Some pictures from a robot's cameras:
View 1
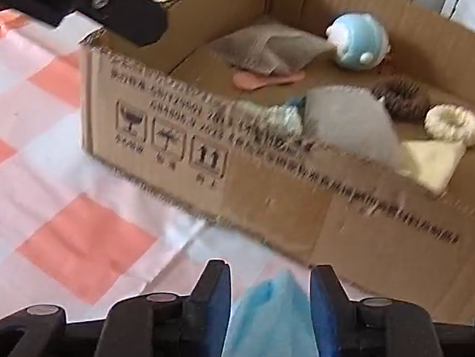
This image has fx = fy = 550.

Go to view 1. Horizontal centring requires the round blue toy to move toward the left.
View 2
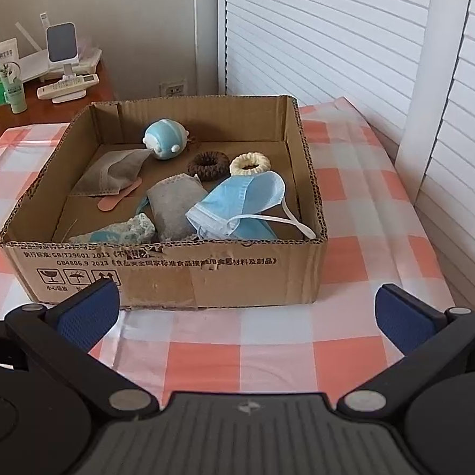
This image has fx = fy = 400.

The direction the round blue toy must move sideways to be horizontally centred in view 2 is right.
